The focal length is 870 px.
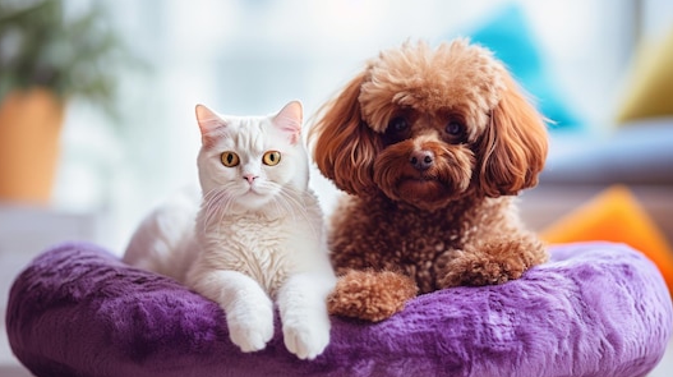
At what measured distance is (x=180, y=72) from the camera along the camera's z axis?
382 cm

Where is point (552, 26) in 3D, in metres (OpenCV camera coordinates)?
(0.99, -0.74, 4.00)

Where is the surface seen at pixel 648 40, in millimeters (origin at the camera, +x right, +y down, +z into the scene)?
(1342, -638, 3771)

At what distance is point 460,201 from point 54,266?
0.78 metres

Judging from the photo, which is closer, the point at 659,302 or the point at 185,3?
the point at 659,302

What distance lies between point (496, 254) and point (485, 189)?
0.11m

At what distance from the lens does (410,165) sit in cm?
143

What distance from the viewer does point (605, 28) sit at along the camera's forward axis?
4039 millimetres

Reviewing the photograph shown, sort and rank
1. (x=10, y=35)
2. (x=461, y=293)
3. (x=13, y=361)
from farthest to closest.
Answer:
1. (x=10, y=35)
2. (x=13, y=361)
3. (x=461, y=293)

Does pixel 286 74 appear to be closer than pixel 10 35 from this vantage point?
No

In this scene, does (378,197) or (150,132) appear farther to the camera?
(150,132)

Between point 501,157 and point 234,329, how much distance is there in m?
0.54

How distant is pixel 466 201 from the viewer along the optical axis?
1.59 meters

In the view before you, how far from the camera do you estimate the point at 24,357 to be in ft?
5.28

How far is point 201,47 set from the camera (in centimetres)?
383

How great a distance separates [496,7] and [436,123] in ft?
8.40

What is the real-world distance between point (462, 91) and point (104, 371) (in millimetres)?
759

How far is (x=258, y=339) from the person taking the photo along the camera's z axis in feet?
4.21

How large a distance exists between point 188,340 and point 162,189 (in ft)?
8.11

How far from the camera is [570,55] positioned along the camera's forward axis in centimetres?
403

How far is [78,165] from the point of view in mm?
3698

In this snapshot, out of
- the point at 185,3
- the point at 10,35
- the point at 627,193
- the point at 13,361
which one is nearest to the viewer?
the point at 13,361

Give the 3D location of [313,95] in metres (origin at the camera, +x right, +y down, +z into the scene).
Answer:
(-0.10, -0.41, 3.86)
